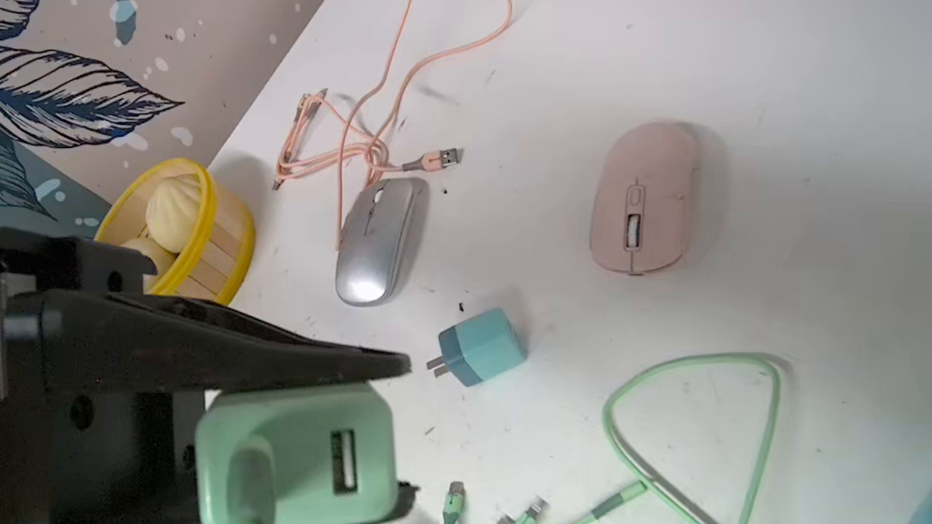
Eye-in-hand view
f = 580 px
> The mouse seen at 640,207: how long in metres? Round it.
0.10
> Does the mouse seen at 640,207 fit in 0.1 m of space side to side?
Yes
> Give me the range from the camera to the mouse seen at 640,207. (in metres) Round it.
0.36
